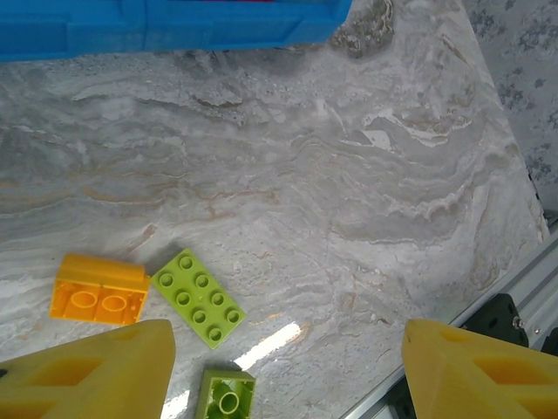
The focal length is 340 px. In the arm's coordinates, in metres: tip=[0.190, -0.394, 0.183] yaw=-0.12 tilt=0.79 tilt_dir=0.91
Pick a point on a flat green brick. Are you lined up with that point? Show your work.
Flat green brick: pixel (198, 298)
Spot straight below the gripper: (184, 305)
Gap right in the image ≈ 0.009 m
Gap up in the image ≈ 0.005 m
Image right, in the arm's axes = (cos(yaw), sin(yaw)) = (cos(-0.12), sin(-0.12)) = (0.993, -0.120)
Image up, in the arm's axes = (-sin(yaw), cos(yaw)) = (0.120, 0.993)
Move = gap right × image right + gap up × image up = 0.009 × (0.993, -0.120) + 0.005 × (0.120, 0.993) = (0.010, 0.004) m
New position = tip + move = (0.190, -0.394) + (0.010, 0.004) = (0.200, -0.390) m
Length of the move = √(0.010² + 0.004²) = 0.011 m
Lined up (within 0.02 m)? 0.011 < 0.02, so yes
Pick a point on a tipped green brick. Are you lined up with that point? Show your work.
Tipped green brick: pixel (227, 395)
Spot straight below the gripper: (184, 305)
Gap right in the image ≈ 0.034 m
Gap up in the image ≈ -0.059 m
Image right, in the arm's axes = (cos(yaw), sin(yaw)) = (cos(-0.12), sin(-0.12)) = (0.993, -0.120)
Image up, in the arm's axes = (-sin(yaw), cos(yaw)) = (0.120, 0.993)
Move = gap right × image right + gap up × image up = 0.034 × (0.993, -0.120) + (-0.059) × (0.120, 0.993) = (0.027, -0.063) m
New position = tip + move = (0.190, -0.394) + (0.027, -0.063) = (0.217, -0.457) m
Length of the move = √(0.027² + (-0.063)²) = 0.069 m
Lined up (within 0.02 m)? 0.069 ≥ 0.02, so no
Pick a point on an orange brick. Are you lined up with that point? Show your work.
Orange brick: pixel (98, 291)
Spot straight below the gripper: (184, 305)
Gap right in the image ≈ -0.050 m
Gap up in the image ≈ 0.010 m
Image right, in the arm's axes = (cos(yaw), sin(yaw)) = (cos(-0.12), sin(-0.12)) = (0.993, -0.120)
Image up, in the arm's axes = (-sin(yaw), cos(yaw)) = (0.120, 0.993)
Move = gap right × image right + gap up × image up = -0.050 × (0.993, -0.120) + 0.010 × (0.120, 0.993) = (-0.048, 0.016) m
New position = tip + move = (0.190, -0.394) + (-0.048, 0.016) = (0.142, -0.378) m
Length of the move = √((-0.048)² + 0.016²) = 0.051 m
Lined up (within 0.02 m)? 0.051 ≥ 0.02, so no
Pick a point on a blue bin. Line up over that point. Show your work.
Blue bin: pixel (175, 26)
Spot straight below the gripper: (184, 305)
Gap right in the image ≈ -0.023 m
Gap up in the image ≈ 0.169 m
Image right, in the arm's axes = (cos(yaw), sin(yaw)) = (cos(-0.12), sin(-0.12)) = (0.993, -0.120)
Image up, in the arm's axes = (-sin(yaw), cos(yaw)) = (0.120, 0.993)
Move = gap right × image right + gap up × image up = -0.023 × (0.993, -0.120) + 0.169 × (0.120, 0.993) = (-0.003, 0.171) m
New position = tip + move = (0.190, -0.394) + (-0.003, 0.171) = (0.187, -0.223) m
Length of the move = √((-0.003)² + 0.171²) = 0.171 m
Lined up already (within 0.02 m)? 0.171 ≥ 0.02, so no
